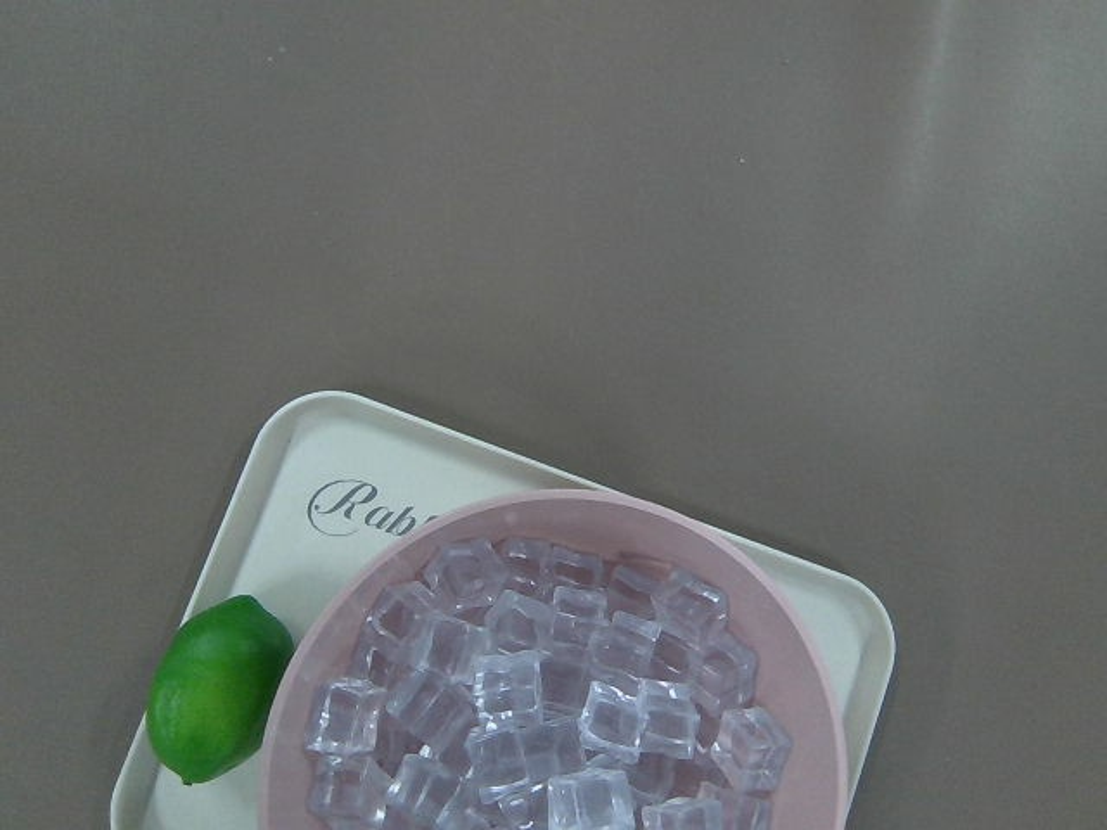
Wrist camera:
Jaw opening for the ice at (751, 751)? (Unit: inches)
1.1 inches
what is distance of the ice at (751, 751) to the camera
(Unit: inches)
12.2 inches
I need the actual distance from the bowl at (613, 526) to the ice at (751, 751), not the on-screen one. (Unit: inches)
4.0 inches
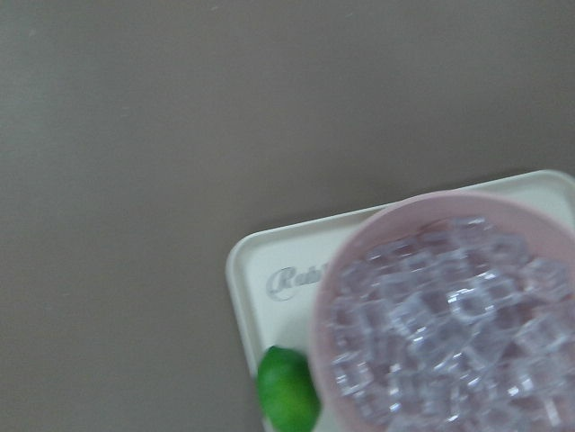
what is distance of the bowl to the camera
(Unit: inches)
11.7 inches
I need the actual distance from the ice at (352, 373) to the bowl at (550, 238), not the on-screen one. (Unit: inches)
6.7 inches
